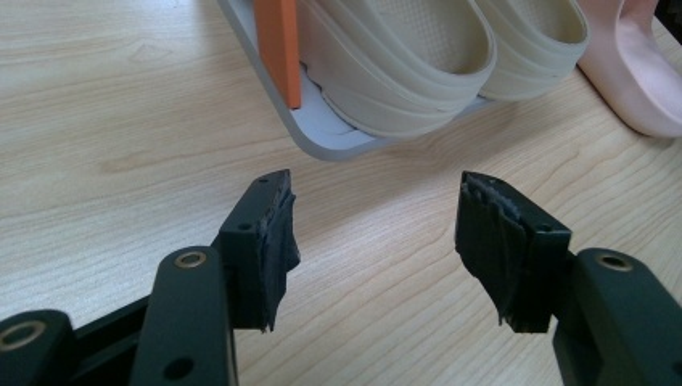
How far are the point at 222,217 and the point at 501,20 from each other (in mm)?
189

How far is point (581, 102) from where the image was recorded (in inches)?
12.18

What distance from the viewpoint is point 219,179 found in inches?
6.56

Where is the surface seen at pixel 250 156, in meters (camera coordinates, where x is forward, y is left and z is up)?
(0.177, 0.046, 0.018)

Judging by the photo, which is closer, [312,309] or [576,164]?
[312,309]

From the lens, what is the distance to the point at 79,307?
128mm

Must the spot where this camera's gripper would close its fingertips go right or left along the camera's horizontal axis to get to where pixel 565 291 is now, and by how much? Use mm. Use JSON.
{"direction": "right", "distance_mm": 36}

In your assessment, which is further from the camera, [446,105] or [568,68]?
[568,68]

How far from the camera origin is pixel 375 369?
6.14 inches

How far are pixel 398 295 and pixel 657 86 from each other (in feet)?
1.191

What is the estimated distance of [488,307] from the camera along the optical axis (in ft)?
0.620

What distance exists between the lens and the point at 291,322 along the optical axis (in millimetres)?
152

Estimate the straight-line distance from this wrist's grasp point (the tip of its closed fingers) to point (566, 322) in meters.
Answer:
0.060

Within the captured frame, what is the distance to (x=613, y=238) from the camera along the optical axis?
0.249 metres

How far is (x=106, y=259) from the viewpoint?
137 millimetres

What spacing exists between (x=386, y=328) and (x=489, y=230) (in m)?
0.097

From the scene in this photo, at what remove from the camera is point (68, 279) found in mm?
131

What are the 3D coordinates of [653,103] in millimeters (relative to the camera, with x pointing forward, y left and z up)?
(300, -270, 77)

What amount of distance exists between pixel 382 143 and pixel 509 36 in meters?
0.097

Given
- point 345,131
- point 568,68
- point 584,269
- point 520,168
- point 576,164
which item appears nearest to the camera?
point 584,269

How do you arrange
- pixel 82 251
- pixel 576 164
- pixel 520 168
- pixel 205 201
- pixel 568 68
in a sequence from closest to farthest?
pixel 82 251
pixel 205 201
pixel 568 68
pixel 520 168
pixel 576 164

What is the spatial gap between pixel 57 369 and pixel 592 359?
88 mm

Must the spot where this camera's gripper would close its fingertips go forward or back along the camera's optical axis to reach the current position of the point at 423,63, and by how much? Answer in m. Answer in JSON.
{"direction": "forward", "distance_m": 0.044}

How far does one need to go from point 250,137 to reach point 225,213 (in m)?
0.043

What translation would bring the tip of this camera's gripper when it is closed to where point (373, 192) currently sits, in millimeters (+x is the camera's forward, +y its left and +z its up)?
(82, -8, 3)

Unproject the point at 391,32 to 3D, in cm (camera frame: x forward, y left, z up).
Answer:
(15.6, -2.3, 7.2)

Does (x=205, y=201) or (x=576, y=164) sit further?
(x=576, y=164)
